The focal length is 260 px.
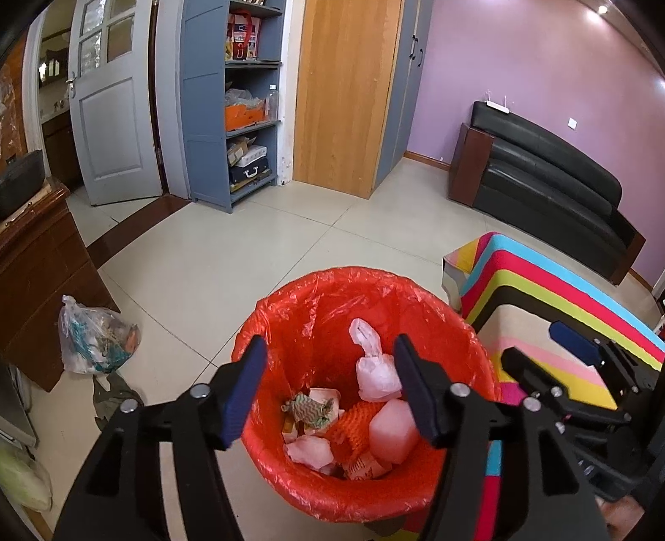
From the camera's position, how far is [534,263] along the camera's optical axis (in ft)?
1.302

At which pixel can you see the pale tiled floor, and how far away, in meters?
(196,267), 0.901 meters

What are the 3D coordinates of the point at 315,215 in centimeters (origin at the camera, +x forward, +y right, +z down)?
(124.8, -8.1, -26.7)

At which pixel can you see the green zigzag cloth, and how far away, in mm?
[310, 410], 338 mm

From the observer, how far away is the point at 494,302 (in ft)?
1.113

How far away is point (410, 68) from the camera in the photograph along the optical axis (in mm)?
1227

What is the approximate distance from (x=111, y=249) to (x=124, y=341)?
2.154 feet

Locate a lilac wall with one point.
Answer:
(522,61)

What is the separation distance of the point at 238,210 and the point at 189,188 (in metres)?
0.353

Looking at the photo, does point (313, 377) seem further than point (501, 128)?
No

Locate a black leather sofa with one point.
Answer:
[543, 166]

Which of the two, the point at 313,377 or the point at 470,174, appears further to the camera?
the point at 470,174

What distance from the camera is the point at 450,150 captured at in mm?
2051

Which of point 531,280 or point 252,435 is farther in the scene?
point 531,280

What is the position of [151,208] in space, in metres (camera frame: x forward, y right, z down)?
(1.210, -1.045, -0.362)

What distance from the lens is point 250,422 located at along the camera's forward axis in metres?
0.178

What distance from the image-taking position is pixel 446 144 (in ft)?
6.678

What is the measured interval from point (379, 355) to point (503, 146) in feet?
6.719

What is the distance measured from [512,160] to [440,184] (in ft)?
2.106

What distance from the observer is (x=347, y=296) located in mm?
317

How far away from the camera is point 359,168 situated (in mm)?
1348

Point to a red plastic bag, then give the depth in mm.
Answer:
(314, 302), 293 mm

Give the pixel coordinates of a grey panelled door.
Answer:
(112,115)
